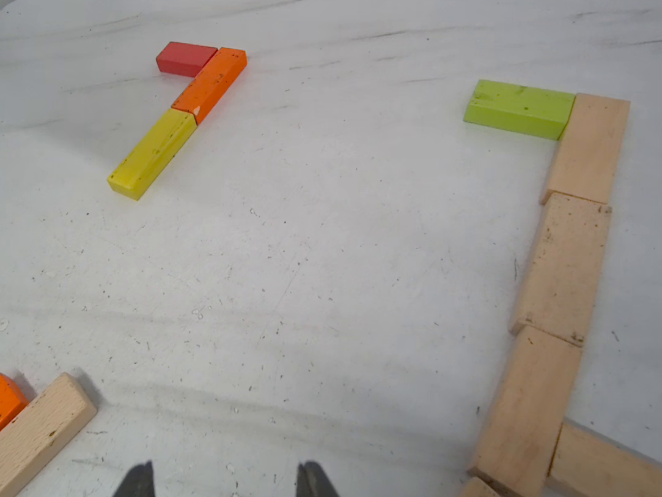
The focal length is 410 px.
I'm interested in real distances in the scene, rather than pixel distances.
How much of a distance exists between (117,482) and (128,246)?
0.488ft

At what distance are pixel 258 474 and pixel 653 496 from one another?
0.161 metres

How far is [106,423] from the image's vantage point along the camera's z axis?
8.49 inches

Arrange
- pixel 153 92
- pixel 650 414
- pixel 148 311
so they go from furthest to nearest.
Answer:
1. pixel 153 92
2. pixel 148 311
3. pixel 650 414

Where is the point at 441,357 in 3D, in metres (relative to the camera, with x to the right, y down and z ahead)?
(0.055, 0.055, 0.244)

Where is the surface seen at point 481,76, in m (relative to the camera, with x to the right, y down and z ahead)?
(0.113, -0.129, 0.373)

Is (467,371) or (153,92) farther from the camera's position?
(153,92)

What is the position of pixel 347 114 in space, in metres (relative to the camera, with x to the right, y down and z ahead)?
(0.009, -0.103, 0.354)

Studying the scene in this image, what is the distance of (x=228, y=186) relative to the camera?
0.313 m

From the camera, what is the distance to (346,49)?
1.325 feet

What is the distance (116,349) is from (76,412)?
4.3 centimetres

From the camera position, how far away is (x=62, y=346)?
0.783 ft

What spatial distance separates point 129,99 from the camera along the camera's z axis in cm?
37.9

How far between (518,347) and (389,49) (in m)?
0.273

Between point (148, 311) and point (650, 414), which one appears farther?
point (148, 311)

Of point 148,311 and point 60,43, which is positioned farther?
point 60,43

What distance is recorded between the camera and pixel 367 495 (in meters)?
0.206

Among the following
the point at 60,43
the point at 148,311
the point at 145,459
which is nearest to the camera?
the point at 145,459

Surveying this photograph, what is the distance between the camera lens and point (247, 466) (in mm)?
209

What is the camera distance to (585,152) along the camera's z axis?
304mm

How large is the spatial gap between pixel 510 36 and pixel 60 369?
16.97 inches

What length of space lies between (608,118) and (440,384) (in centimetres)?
20.2

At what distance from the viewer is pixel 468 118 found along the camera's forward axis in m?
0.342
